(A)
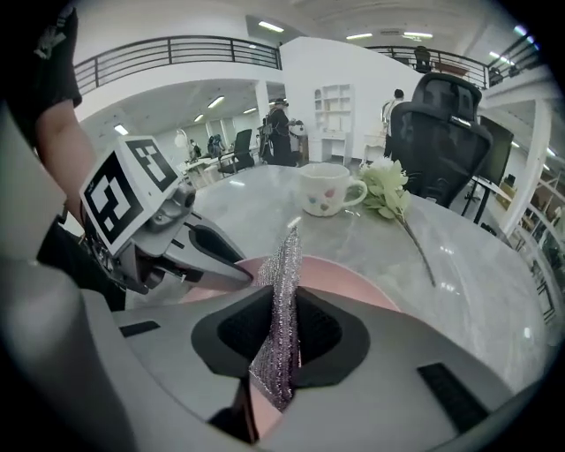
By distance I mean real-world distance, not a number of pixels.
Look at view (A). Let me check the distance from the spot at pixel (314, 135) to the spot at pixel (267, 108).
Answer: Around 60.6 inches.
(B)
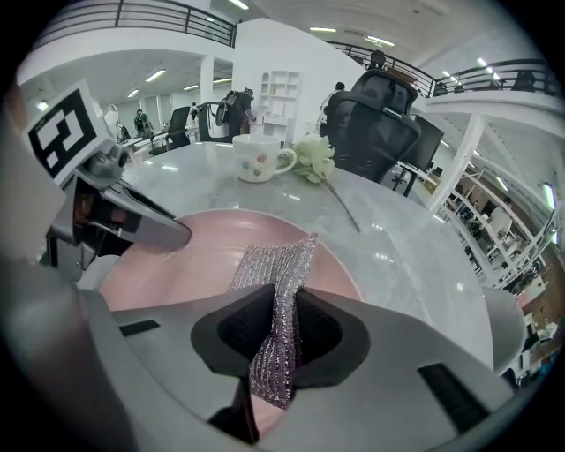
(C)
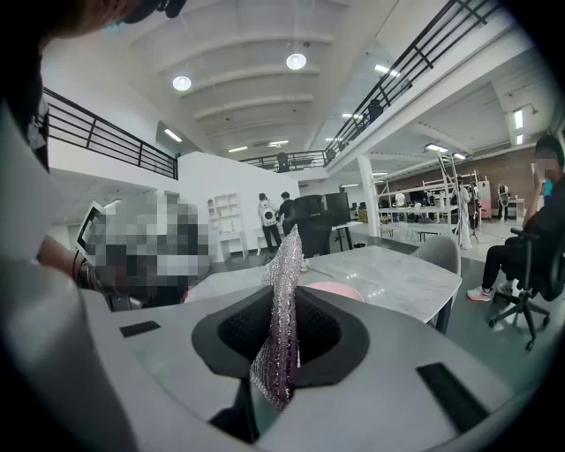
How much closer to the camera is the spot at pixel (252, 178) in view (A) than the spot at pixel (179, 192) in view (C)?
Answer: 124.9 inches.
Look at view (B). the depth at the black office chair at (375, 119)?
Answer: Around 17.3 inches.
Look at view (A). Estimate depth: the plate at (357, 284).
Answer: Around 5.0 inches.
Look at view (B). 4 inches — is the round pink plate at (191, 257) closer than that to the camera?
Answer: Nope.
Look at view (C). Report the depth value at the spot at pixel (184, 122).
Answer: Around 137.1 inches.
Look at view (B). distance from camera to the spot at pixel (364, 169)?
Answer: Around 26.5 inches.
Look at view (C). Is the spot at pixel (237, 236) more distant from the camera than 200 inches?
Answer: Nope.
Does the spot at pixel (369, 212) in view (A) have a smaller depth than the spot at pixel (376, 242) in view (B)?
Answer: Nope.
